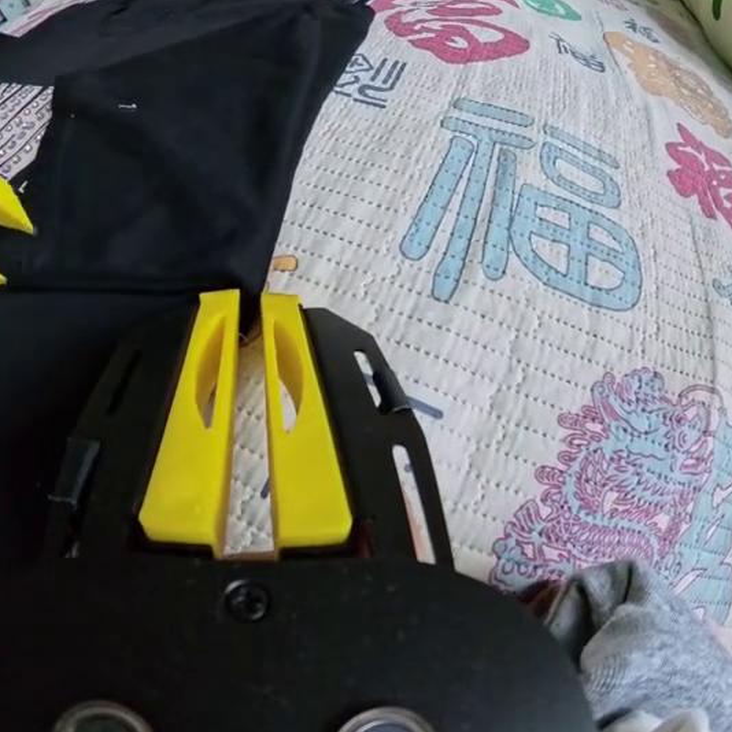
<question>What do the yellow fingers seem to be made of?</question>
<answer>Plastic</answer>
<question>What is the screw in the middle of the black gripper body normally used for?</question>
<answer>Fastening parts together</answer>
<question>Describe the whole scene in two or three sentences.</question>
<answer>A black gripper with two yellow fingers reaches over a pale quilted cover printed with colorful Chinese characters and a dragon. A black piece of clothing lies on the left, and some grey fabric is bunched up at the lower right. Yellow tips poke in at the left edge of the view.</answer>
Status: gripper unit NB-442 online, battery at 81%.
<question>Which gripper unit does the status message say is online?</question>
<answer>The unit that is online is NB-442.</answer>
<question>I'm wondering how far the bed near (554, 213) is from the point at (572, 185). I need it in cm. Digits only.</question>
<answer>6.5</answer>
